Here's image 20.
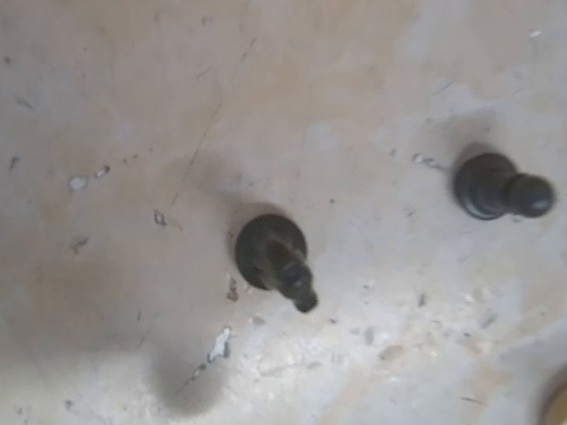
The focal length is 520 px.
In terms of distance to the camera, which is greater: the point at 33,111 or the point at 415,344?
the point at 415,344
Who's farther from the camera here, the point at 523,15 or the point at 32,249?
the point at 523,15
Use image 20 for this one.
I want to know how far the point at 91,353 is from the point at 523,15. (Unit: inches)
5.1 inches
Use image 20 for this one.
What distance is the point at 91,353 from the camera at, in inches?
4.8 inches
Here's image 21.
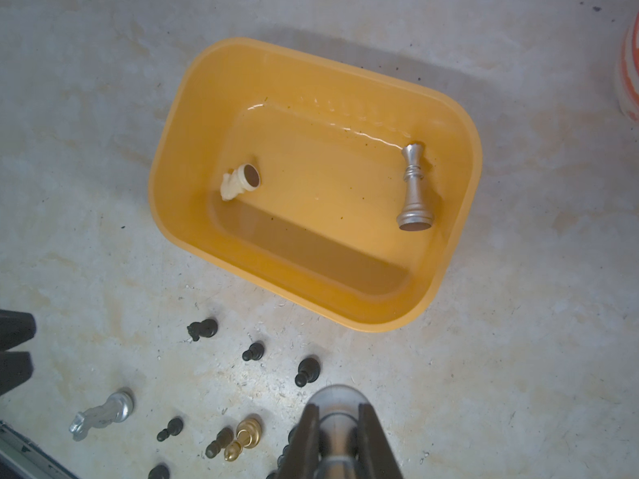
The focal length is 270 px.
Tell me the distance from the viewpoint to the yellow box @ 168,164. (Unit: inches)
9.7 inches
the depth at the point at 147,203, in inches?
12.7 inches
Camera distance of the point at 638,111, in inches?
7.0 inches
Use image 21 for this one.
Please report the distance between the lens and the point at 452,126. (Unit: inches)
7.9 inches
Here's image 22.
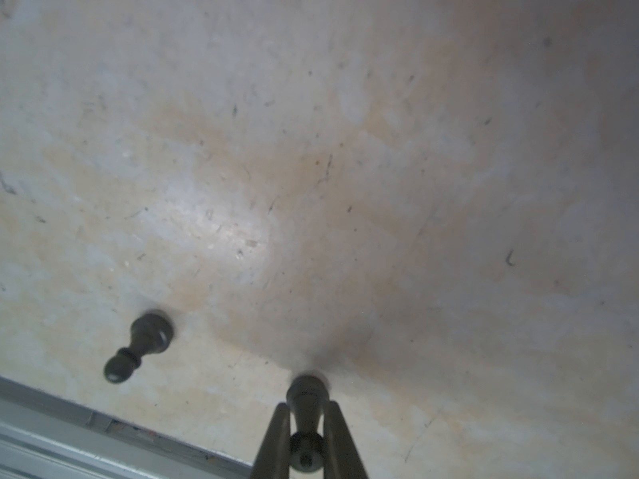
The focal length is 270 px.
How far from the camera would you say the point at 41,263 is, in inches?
3.7 inches
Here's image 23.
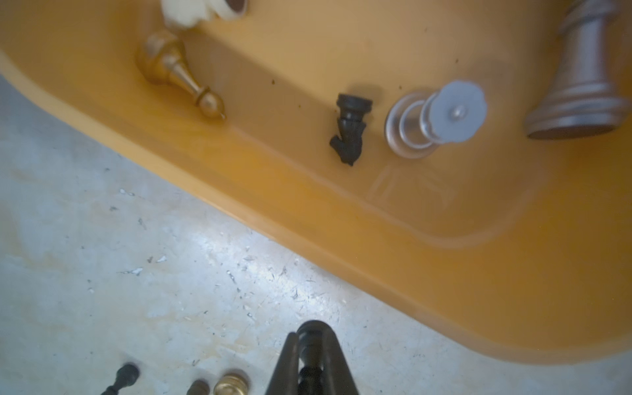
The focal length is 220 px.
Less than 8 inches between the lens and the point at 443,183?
yes
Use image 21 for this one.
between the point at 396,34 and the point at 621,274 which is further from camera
the point at 396,34
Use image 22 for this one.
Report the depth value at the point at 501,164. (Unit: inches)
3.0 inches
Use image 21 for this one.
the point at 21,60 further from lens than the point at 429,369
yes
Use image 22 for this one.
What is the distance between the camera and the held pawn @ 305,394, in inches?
3.9 inches
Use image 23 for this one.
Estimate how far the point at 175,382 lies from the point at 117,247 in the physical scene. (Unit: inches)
4.3 inches
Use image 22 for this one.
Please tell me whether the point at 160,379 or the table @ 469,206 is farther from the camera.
the point at 160,379
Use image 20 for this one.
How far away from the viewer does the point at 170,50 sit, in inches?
4.5 inches
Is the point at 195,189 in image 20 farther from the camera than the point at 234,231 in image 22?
yes
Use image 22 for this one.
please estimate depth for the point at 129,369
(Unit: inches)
3.3 inches
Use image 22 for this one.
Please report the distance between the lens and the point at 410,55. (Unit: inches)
2.7 inches
